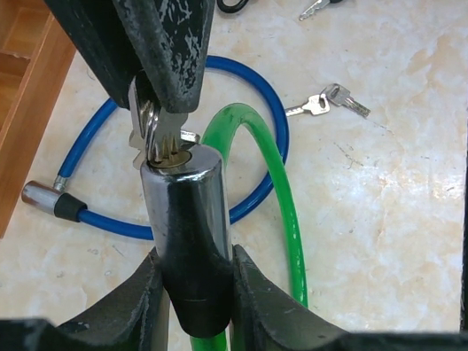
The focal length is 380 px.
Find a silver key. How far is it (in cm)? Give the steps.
Position in the image: (339, 94)
Edge pixels: (325, 89), (370, 111)
Size in pixels = sqrt((370 - 325)^2 + (111 - 89)^2) = 50 px
Actual size ≈ 4.4 cm
Depth = focal length * actual size / size in pixels = 380 * 4.4 / 50 = 33.4 cm
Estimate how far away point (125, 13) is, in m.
0.066
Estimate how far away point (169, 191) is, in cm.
9.2
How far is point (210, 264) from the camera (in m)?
0.104
